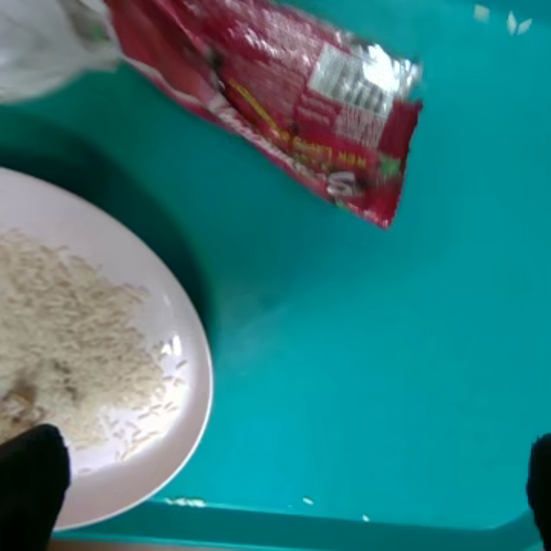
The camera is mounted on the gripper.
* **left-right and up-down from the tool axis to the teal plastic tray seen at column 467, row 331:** Right: 3.3 inches and down: 2.4 inches.
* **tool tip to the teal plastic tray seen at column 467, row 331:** 6.8 inches.
